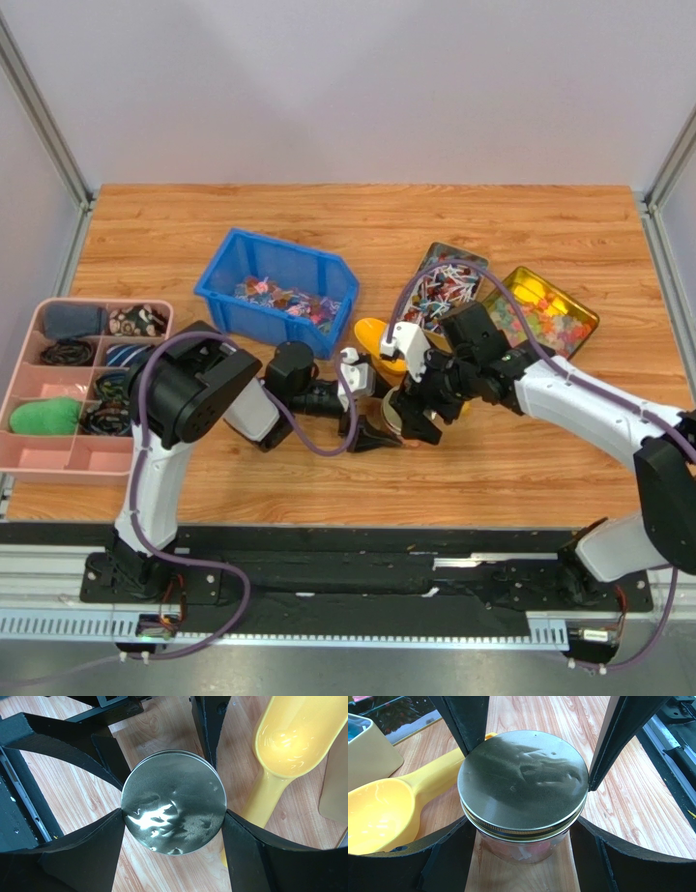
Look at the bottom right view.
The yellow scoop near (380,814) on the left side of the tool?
yes
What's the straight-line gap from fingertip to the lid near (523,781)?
2.2in
